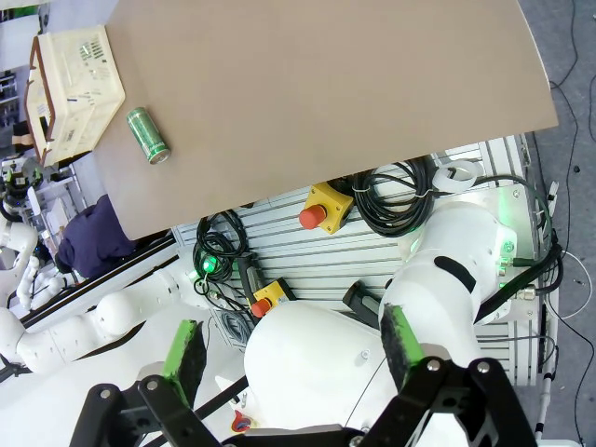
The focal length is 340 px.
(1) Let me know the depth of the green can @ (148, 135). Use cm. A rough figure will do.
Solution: 66 centimeters
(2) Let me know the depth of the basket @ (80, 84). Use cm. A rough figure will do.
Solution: 65 centimeters
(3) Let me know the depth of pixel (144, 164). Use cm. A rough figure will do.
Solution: 80 centimeters
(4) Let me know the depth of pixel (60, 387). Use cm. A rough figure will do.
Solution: 110 centimeters
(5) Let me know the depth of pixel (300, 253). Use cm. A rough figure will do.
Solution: 78 centimeters
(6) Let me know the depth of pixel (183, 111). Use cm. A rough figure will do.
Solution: 62 centimeters
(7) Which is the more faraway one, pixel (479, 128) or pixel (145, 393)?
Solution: pixel (479, 128)
